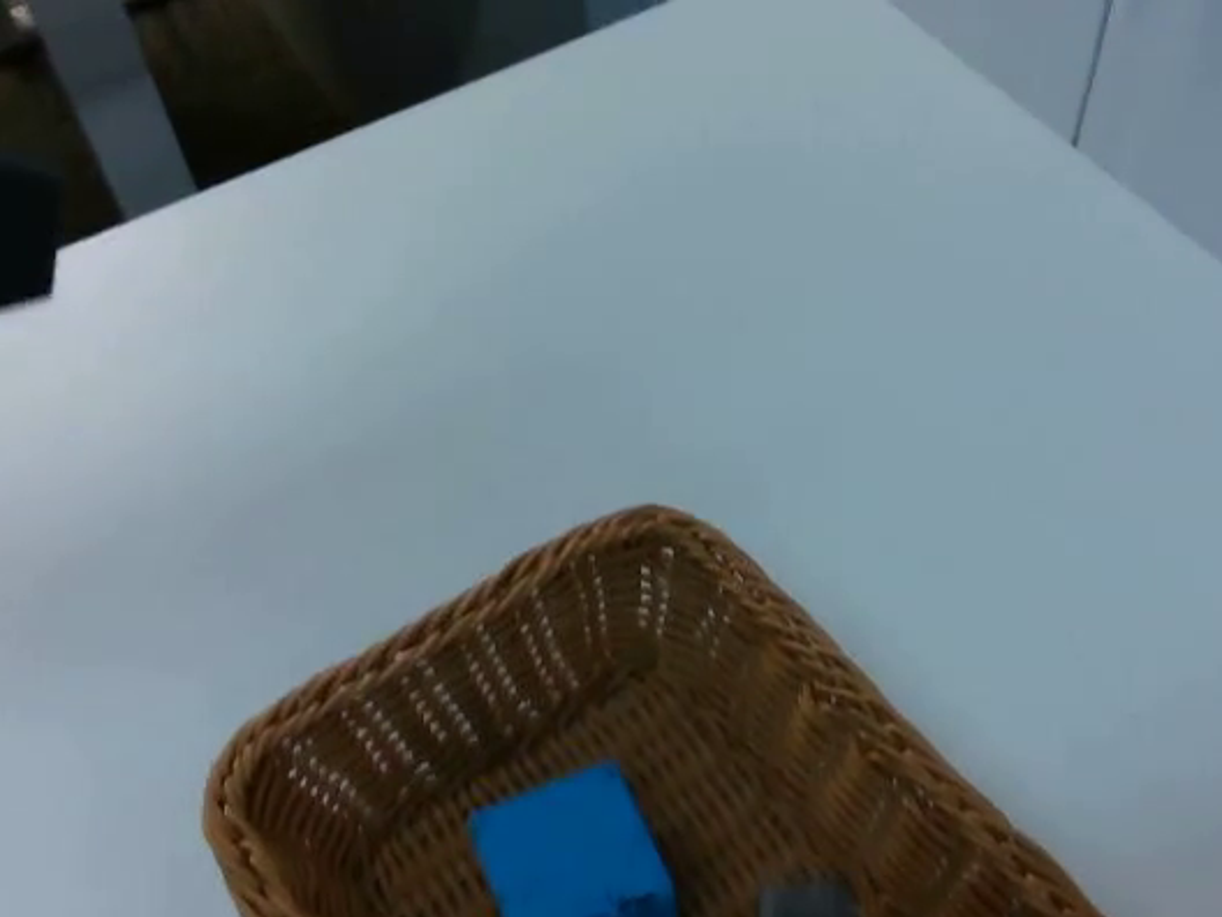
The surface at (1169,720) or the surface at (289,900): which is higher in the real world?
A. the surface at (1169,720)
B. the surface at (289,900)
B.
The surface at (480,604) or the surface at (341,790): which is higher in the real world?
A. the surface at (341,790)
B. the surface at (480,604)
B.
